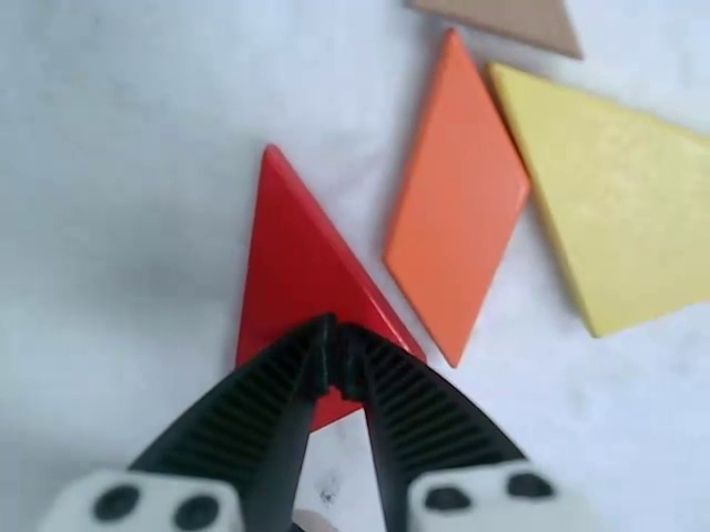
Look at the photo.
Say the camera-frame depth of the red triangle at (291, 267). About 11.6 centimetres.
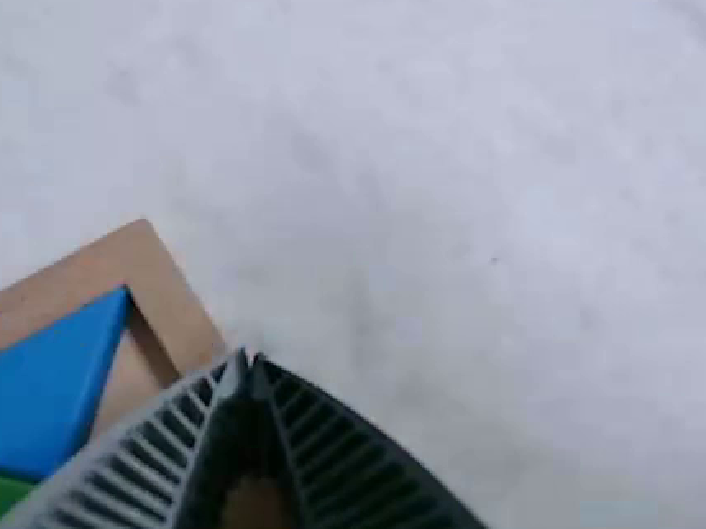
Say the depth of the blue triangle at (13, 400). About 12.0 centimetres.
